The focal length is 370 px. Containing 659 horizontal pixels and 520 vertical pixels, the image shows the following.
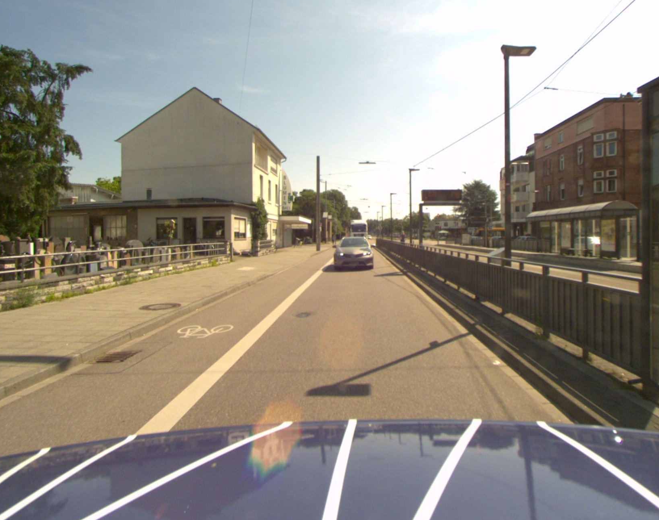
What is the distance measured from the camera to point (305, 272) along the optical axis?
16588 millimetres

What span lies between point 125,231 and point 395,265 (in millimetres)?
19395

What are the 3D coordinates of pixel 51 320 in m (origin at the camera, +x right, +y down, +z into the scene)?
(-5.21, 1.11, 7.38)

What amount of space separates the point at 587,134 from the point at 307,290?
38.6 m

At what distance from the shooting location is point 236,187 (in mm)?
29540

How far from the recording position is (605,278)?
13.6m

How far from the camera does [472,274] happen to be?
7.74 m

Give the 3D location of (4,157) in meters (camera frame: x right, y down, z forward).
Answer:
(-7.88, -2.52, 9.35)

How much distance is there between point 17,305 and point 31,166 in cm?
455

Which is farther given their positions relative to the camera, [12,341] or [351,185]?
[351,185]

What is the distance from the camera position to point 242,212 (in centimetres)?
2696

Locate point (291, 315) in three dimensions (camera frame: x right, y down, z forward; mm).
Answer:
(-780, 1150, 7928)

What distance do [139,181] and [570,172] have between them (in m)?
43.6

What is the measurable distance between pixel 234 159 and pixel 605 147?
34152mm

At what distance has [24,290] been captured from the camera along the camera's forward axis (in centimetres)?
791

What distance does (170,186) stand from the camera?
31404 mm

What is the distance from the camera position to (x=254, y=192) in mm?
29947

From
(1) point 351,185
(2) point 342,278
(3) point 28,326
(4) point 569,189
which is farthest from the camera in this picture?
(4) point 569,189

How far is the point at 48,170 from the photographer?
1042cm

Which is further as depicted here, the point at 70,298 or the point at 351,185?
the point at 351,185

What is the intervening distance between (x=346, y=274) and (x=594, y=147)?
108 feet

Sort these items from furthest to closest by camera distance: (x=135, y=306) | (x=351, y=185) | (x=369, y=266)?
1. (x=351, y=185)
2. (x=369, y=266)
3. (x=135, y=306)
